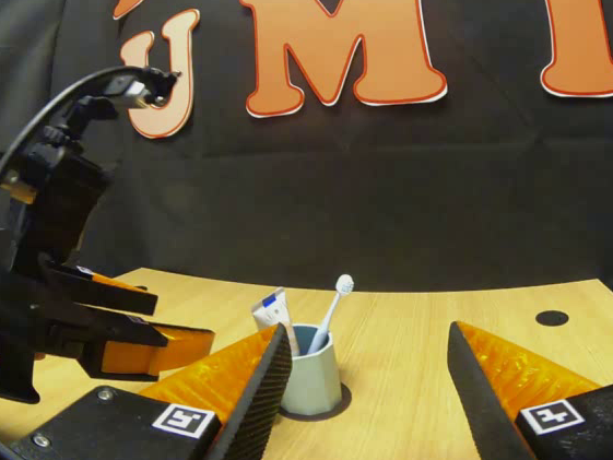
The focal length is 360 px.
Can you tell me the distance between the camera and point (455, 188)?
0.506 metres

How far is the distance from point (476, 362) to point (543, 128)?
467 mm

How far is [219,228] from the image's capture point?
0.739m

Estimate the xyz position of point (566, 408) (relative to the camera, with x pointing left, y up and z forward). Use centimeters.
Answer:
(-6.3, -5.8, 6.2)

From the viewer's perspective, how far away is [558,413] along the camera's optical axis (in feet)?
0.200

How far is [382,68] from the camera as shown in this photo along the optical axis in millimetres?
478

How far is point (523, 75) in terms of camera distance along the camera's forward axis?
15.30 inches

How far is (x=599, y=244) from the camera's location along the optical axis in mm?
429

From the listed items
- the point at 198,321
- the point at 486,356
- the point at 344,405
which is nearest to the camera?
the point at 486,356

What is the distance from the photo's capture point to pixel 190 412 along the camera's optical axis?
0.269ft

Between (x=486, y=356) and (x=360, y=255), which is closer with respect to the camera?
(x=486, y=356)

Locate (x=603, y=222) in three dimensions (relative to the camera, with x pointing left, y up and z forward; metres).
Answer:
(-0.467, -0.007, 0.414)

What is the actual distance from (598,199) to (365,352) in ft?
1.441

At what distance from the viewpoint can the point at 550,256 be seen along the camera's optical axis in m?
0.477

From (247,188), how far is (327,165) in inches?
6.94

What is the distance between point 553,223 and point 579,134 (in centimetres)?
16.6

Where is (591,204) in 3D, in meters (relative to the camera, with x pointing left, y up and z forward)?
(-0.439, 0.027, 0.415)

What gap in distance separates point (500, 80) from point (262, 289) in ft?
2.007

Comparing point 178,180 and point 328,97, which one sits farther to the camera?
point 178,180

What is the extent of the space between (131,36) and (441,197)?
85.0 centimetres

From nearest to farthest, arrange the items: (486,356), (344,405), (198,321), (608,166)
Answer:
(486,356) → (344,405) → (608,166) → (198,321)

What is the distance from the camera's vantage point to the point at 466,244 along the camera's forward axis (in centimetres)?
53.2
